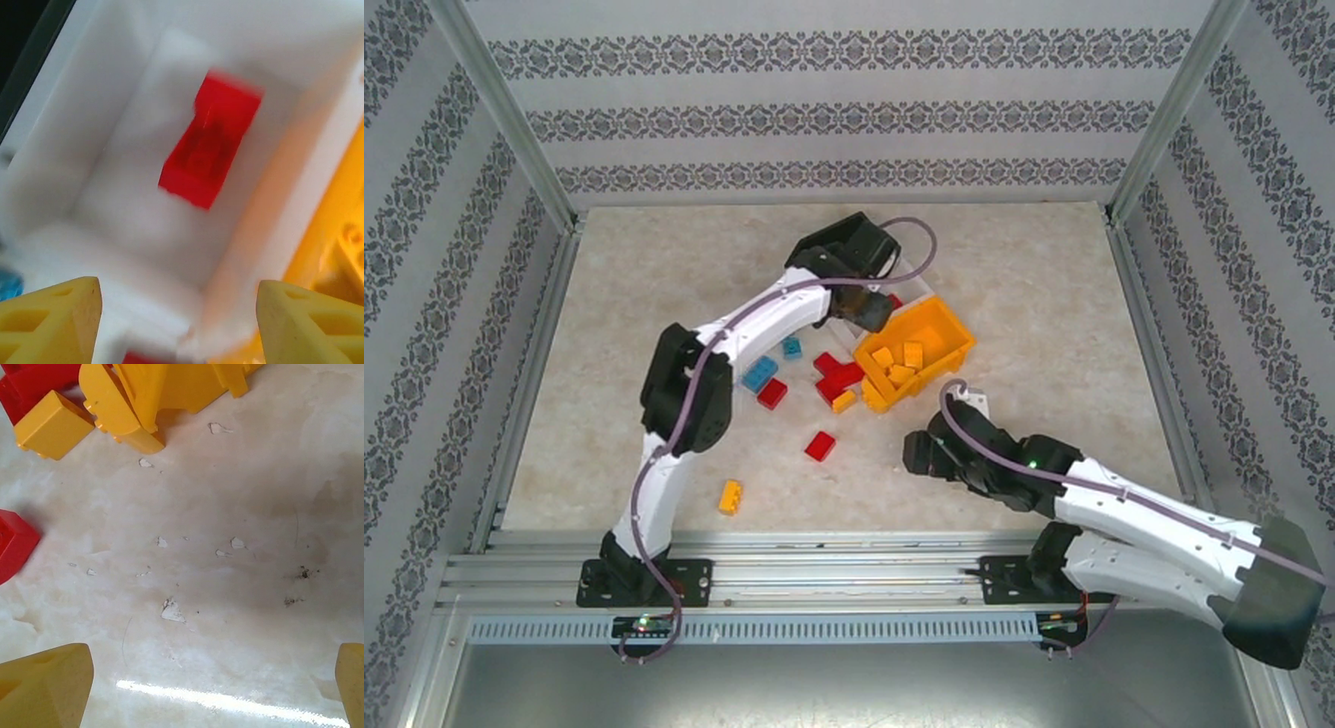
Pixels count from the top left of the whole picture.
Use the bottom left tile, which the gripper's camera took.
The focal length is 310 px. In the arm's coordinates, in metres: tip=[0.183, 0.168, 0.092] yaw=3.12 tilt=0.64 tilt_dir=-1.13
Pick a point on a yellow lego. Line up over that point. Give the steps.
Yellow lego: at (52, 424)
Going straight down, the gripper lands at: (261, 621)
Offset right in the image ≈ -0.125 m
Offset up in the image ≈ 0.120 m
Image right, in the arm's axes = (cos(yaw), sin(yaw)) = (cos(3.12), sin(3.12)) = (-1.000, 0.022)
Image up, in the arm's axes = (-sin(yaw), cos(yaw)) = (-0.022, -1.000)
Move = offset right × image right + offset up × image up = -0.125 × (-1.000, 0.022) + 0.120 × (-0.022, -1.000) = (0.122, -0.123) m
Target = tip + move = (0.183, 0.168) + (0.122, -0.123) = (0.305, 0.045) m
Distance to move = √(0.122² + (-0.123)²) = 0.173 m
Lined up already (within 0.02 m)? 0.173 ≥ 0.02, so no
